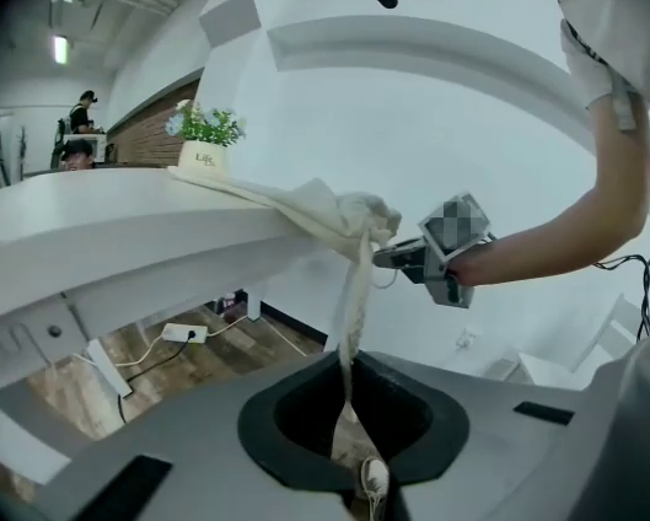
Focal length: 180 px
1. what is distance of the potted plant at (209, 141) to the camera
(in mm) Just the number.
387
2. Is the spot at pixel (413, 138) less than 1000 mm away from where the picture was taken?
yep
3. Say which is nearer to the lens: the power strip at (178, 333) or the spot at pixel (492, 215).
spot at pixel (492, 215)
4. From where this photo was taken, how far away is the spot at pixel (277, 283) in mm? Just the number.
1024
5. the depth at the spot at pixel (213, 310) in mm? Just the number.
1030
6. Say the depth of the spot at pixel (238, 145). (in mm) Just the number.
741
7. i need the depth for the spot at pixel (471, 134)
(in mm) Just the number.
487
8. I want to know how far the spot at pixel (487, 173) is from the camera. (in mm) Just the number.
500
